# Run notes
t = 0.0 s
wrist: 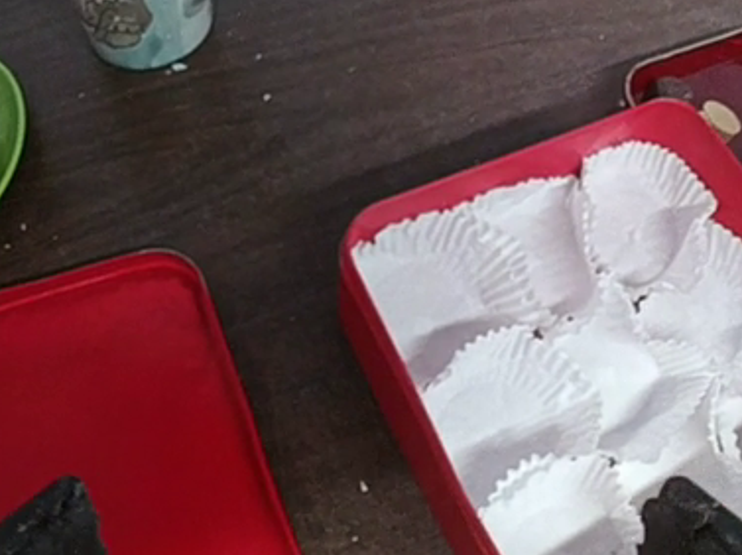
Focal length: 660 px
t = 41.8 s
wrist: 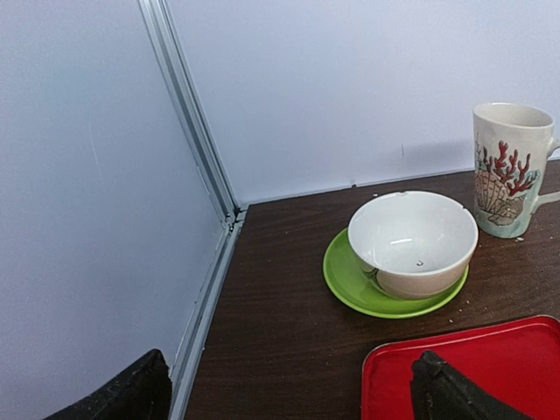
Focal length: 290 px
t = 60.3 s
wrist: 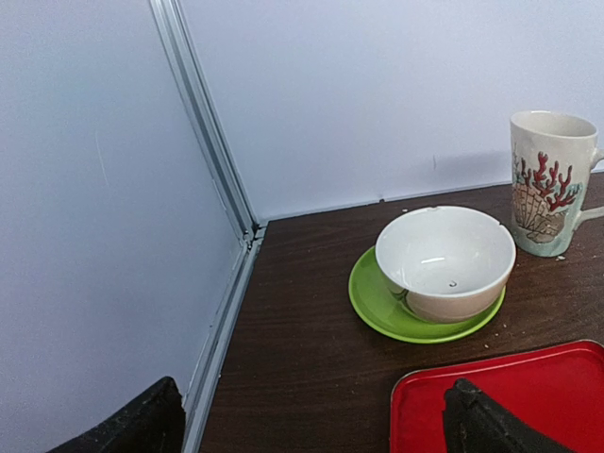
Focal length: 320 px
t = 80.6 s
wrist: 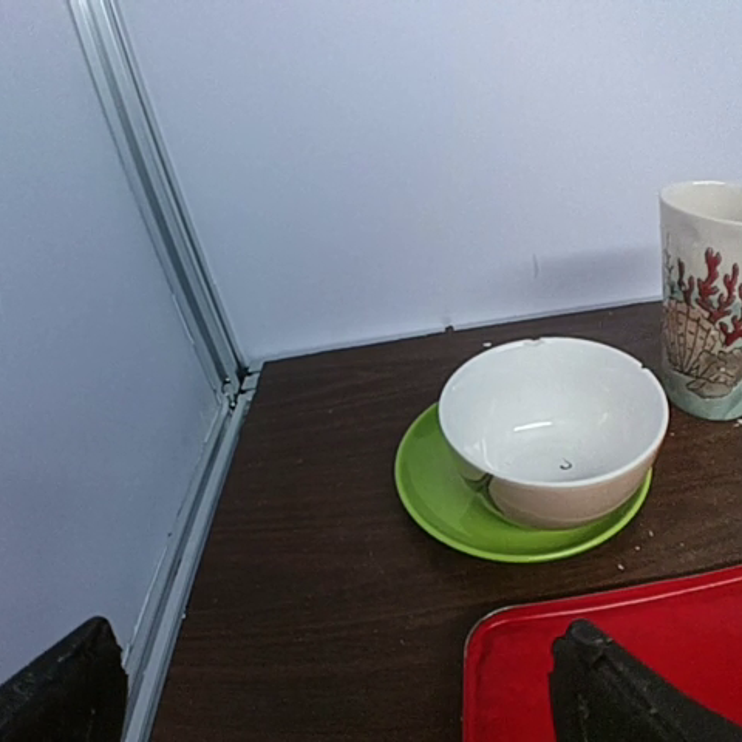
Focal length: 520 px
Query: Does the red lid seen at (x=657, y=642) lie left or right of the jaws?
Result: right
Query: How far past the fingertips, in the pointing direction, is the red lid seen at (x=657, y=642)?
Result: about 2 in
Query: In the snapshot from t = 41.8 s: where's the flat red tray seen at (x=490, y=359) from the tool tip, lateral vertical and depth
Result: right: 6 in; down: 4 in; forward: 2 in
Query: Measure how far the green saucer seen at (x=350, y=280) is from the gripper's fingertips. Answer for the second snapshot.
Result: about 8 in
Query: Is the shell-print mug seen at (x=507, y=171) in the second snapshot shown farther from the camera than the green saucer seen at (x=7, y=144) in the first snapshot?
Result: no
